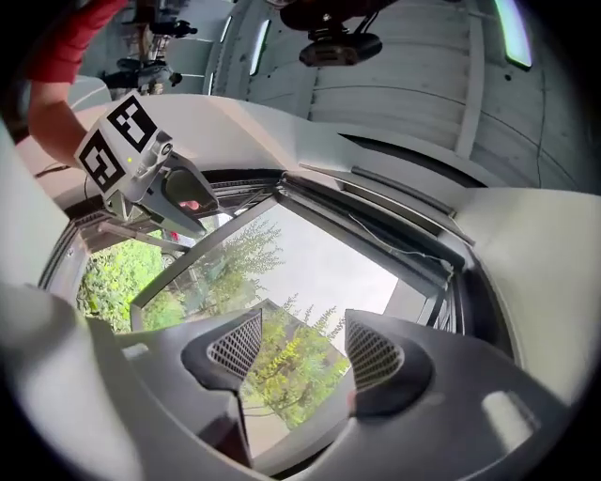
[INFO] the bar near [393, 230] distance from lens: 33.7 cm
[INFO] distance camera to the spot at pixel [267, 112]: 39.5 cm
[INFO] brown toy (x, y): no brown toy visible
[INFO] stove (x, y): not in the image
